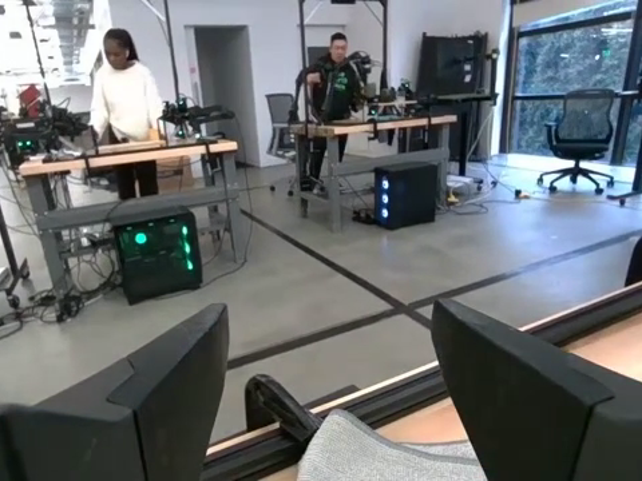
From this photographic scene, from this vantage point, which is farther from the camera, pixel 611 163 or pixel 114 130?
pixel 611 163

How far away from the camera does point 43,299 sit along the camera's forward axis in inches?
92.02

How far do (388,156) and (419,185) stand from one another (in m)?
0.333

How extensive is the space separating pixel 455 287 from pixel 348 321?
689 millimetres

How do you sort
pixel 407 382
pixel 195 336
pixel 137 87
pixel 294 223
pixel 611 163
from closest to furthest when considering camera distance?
pixel 195 336 → pixel 407 382 → pixel 137 87 → pixel 294 223 → pixel 611 163

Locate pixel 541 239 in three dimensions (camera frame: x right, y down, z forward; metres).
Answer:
(1.494, -0.003, 3.066)

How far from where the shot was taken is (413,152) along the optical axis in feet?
11.434

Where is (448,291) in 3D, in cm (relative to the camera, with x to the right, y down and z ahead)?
(67.5, 27.5, 236.4)

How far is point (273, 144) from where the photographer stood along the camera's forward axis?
4642 millimetres

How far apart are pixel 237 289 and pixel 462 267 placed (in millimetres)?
1347

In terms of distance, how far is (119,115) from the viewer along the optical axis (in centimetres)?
285.0

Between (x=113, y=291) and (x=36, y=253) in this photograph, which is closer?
(x=113, y=291)

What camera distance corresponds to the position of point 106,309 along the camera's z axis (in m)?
2.306

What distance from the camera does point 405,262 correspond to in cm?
277.4

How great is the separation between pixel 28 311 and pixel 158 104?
61.78 inches

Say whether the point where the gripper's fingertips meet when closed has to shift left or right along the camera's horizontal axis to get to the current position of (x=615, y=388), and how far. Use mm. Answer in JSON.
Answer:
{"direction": "right", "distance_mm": 40}

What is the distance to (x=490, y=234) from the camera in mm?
3200

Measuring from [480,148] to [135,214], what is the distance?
4.105 meters

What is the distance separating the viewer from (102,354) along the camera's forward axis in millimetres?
1899

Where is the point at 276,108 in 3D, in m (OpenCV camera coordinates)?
(-0.459, -1.327, 4.359)

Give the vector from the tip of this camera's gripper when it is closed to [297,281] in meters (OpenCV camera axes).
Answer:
(-0.145, 0.221, 2.452)

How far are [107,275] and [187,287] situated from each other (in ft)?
1.707

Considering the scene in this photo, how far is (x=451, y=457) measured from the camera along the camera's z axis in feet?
0.989

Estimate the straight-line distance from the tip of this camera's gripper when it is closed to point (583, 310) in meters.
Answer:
0.473

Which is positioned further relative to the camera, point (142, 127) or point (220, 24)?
point (220, 24)

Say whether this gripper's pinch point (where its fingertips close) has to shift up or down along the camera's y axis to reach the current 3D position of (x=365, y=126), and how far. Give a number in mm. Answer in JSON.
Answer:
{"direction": "up", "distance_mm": 842}

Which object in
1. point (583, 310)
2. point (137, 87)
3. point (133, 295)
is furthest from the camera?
point (137, 87)
